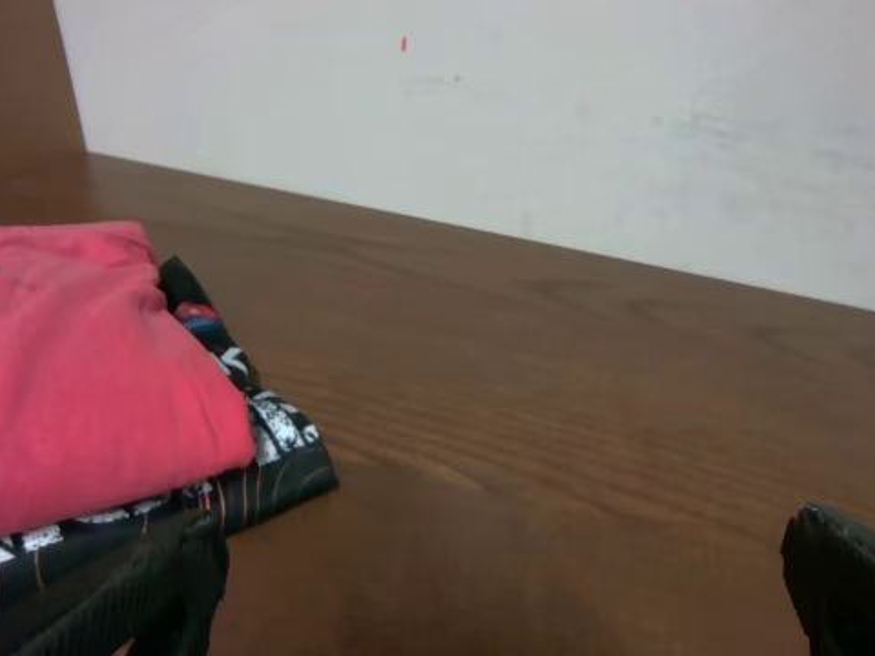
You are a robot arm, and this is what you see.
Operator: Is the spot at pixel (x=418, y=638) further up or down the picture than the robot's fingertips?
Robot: down
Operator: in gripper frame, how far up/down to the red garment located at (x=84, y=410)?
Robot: 5.8 cm down
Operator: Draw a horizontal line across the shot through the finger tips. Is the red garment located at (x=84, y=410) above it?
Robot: yep
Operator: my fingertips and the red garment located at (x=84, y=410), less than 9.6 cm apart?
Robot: nope
